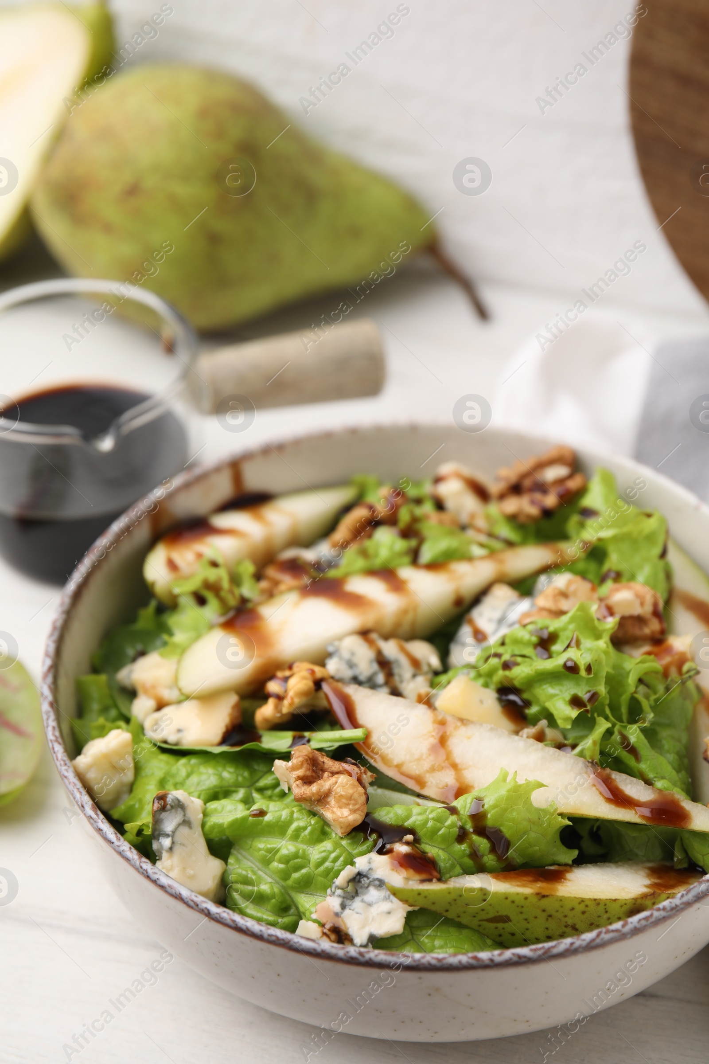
How far away from the viewer does the green lettuce leaf at (595, 696) sit, in cm? Round it. Write numbers in words.
Answer: twenty-seven centimetres
What depth would a depth sensor at the camera report for the pear slice at (347, 616), in cm? Round it. Write numbers in words.
Answer: twenty-nine centimetres
Work out how far the green lettuce leaf at (595, 696) is from the whole green pear at (214, 199). [cm] Round it. Write numbers in words.
Answer: twenty-one centimetres
Where along the depth axis is the walnut piece at (610, 605), counting from the camera, in cm? Round it. Write numbers in words.
Answer: twenty-eight centimetres
How long would a straight line from pixel (672, 807) to the pear slice at (347, 616) be, in cm? Round it. Write numbers in words.
Answer: seven centimetres
What is the true 3D distance from the walnut piece at (610, 605) to pixel (629, 408), in cm? Round it. Write numbers in words.
Answer: eleven centimetres
